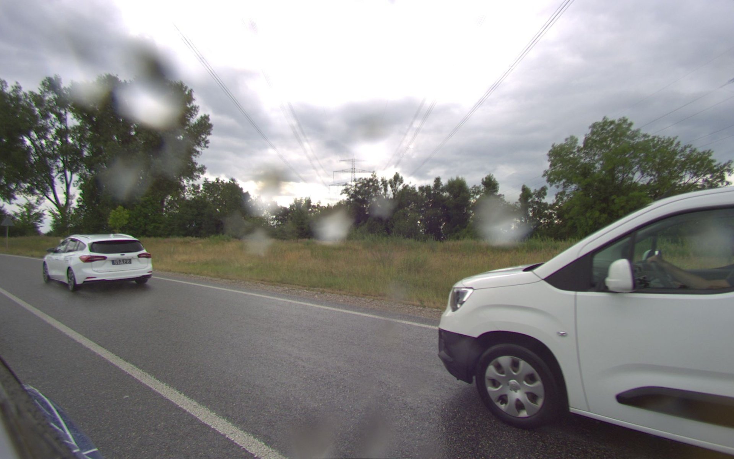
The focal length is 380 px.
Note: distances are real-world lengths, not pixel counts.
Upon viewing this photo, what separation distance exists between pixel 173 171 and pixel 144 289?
62975mm

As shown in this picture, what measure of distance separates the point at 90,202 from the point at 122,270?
77.6 metres

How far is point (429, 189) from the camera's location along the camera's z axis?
167 feet

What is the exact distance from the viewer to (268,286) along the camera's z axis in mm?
10612

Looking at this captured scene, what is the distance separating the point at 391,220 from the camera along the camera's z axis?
51907 mm

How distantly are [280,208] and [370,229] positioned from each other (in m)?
21.0

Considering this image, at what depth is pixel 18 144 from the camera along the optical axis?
7570 centimetres

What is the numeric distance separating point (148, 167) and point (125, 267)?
228 ft

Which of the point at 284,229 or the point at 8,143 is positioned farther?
the point at 8,143

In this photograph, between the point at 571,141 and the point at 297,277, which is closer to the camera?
the point at 297,277

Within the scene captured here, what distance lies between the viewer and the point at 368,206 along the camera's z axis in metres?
52.2

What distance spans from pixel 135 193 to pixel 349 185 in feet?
125

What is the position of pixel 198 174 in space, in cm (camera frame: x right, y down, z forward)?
(-3243, -1036, 7584)

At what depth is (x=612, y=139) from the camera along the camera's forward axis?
36.5 metres

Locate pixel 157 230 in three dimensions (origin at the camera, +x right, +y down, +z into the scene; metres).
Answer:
(-35.41, 0.30, 66.31)

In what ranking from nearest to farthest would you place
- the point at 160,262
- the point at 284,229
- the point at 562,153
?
the point at 160,262, the point at 562,153, the point at 284,229

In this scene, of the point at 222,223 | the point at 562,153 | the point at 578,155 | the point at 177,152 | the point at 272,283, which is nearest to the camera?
the point at 272,283

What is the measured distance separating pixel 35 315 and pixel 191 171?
73.6 metres

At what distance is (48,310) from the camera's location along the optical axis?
750 cm

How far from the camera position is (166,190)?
6759 centimetres

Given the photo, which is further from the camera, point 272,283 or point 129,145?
point 129,145

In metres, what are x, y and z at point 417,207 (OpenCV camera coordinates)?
(7.70, -2.73, 52.02)

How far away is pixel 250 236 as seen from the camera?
53755 mm
